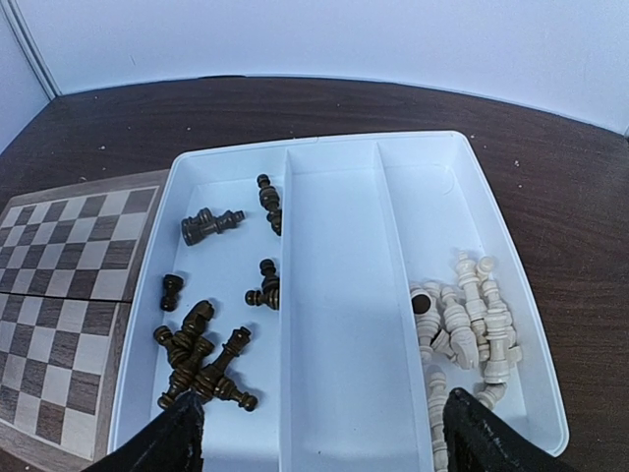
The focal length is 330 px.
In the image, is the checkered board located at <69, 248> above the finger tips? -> yes
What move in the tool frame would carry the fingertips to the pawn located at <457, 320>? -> 9 cm right, 4 cm down and 10 cm forward
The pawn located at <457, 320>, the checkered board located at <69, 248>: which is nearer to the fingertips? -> the pawn
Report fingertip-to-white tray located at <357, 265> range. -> 16 cm
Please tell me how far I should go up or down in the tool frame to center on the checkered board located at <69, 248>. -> 3 cm down
